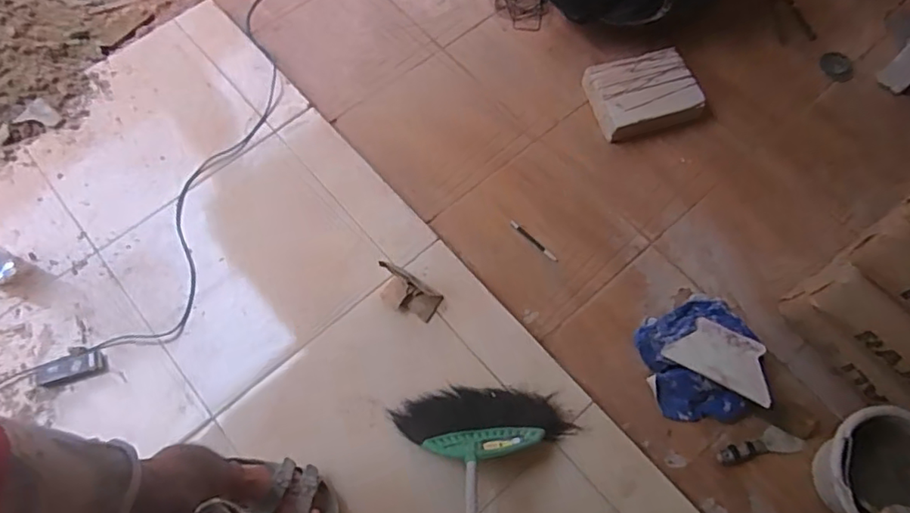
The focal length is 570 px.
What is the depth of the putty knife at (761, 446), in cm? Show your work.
Edge pixels: (717, 458), (805, 441)
Physical span across the line of sight ≈ 19.3 cm
Apparent span = sqrt((805 - 717)^2 + (458 - 441)^2) = 90 px
Depth = focal length * physical span / apparent span = 570 * 19.3 / 90 = 122.2 cm
